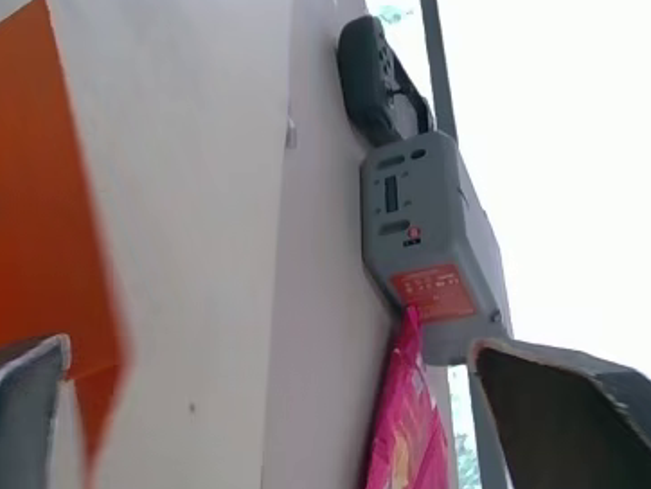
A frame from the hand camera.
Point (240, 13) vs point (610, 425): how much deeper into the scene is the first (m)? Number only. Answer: 0.340
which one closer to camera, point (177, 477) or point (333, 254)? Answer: point (177, 477)
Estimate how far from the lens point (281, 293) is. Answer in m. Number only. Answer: 0.375
